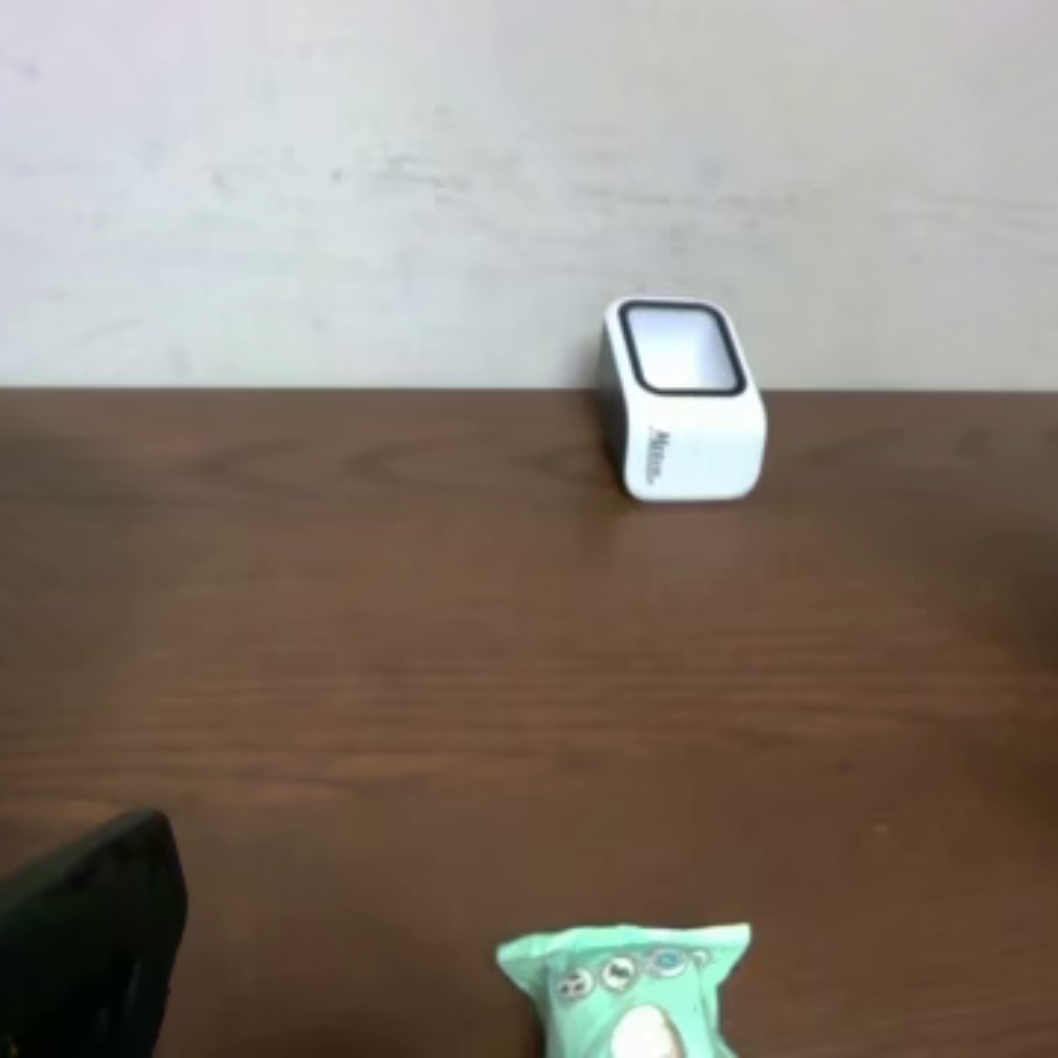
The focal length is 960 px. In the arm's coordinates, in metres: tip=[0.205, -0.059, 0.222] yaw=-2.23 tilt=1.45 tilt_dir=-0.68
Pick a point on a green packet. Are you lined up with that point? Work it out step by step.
Green packet: pixel (618, 983)
Where the gripper would land if lowered straight down: below the picture
Offset right in the picture ≈ 0.030 m
Offset up in the picture ≈ 0.115 m
Picture right, in the arm's axes = (cos(yaw), sin(yaw)) = (cos(-2.23), sin(-2.23)) = (-0.612, -0.790)
Picture up, in the arm's axes = (-sin(yaw), cos(yaw)) = (0.790, -0.612)
Move = offset right × picture right + offset up × picture up = 0.030 × (-0.612, -0.790) + 0.115 × (0.790, -0.612) = (0.072, -0.094) m
New position = tip + move = (0.205, -0.059) + (0.072, -0.094) = (0.277, -0.153) m
Length of the move = √(0.072² + (-0.094)²) = 0.118 m
Lined up (within 0.02 m)? 0.118 ≥ 0.02, so no
